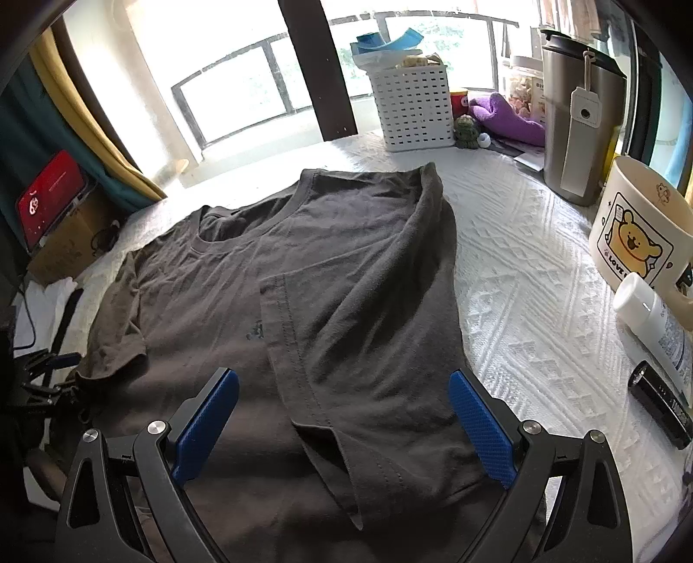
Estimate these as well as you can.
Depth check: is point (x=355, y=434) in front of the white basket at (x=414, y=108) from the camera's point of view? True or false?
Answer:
true
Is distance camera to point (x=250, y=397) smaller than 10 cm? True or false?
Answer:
false
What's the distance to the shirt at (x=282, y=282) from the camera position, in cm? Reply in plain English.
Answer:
The camera sees the shirt at (x=282, y=282) at a depth of 19.9 cm.
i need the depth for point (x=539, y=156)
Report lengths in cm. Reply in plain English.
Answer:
Measured from the camera, point (x=539, y=156) is 21.6 cm away.
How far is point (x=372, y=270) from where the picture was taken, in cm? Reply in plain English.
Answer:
From the lens, point (x=372, y=270) is about 16.9 cm away.
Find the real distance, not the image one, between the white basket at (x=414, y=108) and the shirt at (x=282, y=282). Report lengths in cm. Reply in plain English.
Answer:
distance from the white basket at (x=414, y=108) to the shirt at (x=282, y=282) is roughly 25.6 cm
